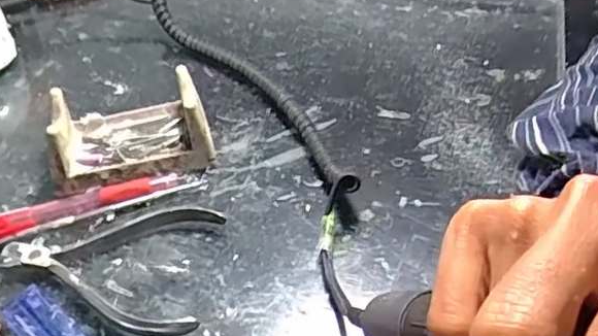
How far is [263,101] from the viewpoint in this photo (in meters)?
0.44

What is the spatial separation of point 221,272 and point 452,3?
13.45 inches

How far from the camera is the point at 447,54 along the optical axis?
482mm

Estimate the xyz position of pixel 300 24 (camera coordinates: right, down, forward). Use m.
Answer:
(0.001, -0.122, 0.526)

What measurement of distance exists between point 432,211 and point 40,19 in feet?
1.31

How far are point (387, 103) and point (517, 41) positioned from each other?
13.3cm

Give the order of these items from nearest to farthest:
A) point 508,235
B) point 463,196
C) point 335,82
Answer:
point 508,235
point 463,196
point 335,82

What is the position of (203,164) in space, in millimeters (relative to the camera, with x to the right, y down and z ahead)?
(-60, -2, 389)

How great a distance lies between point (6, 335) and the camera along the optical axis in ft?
0.97

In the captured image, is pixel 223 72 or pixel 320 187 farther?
pixel 223 72

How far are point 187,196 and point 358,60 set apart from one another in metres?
0.19

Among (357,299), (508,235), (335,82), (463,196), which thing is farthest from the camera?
(335,82)

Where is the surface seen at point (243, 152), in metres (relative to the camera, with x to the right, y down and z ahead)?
(-0.036, -0.010, 0.404)

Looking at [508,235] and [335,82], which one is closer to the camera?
[508,235]

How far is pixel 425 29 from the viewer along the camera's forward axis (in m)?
0.51

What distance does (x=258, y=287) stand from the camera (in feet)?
1.05

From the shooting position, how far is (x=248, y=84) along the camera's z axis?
1.488ft

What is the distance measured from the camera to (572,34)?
0.50 metres

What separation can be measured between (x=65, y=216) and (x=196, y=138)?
3.49 inches

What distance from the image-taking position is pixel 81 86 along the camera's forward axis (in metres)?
0.47

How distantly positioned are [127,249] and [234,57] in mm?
185

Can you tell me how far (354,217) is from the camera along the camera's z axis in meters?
0.36

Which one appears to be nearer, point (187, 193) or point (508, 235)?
point (508, 235)
